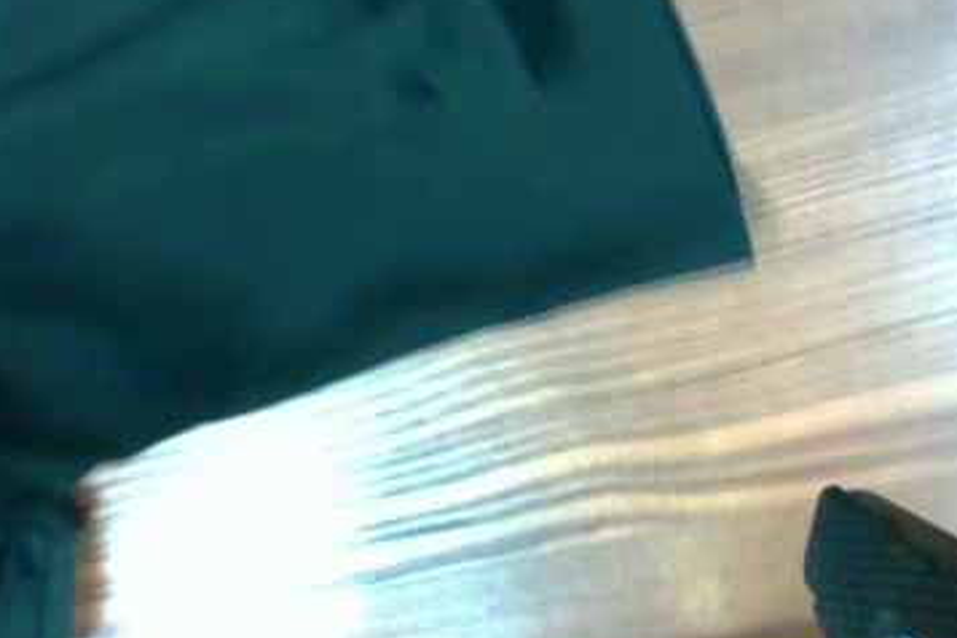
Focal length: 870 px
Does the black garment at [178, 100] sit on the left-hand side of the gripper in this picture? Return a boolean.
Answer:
true
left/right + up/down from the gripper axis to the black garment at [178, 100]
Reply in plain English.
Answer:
In the gripper frame, pointing the fingers straight at the black garment at [178, 100] calls for a shift of 94 millimeters left and 34 millimeters down.
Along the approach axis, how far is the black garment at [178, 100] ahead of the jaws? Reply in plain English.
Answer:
The along-axis distance from the fingertips to the black garment at [178, 100] works out to 261 millimeters.
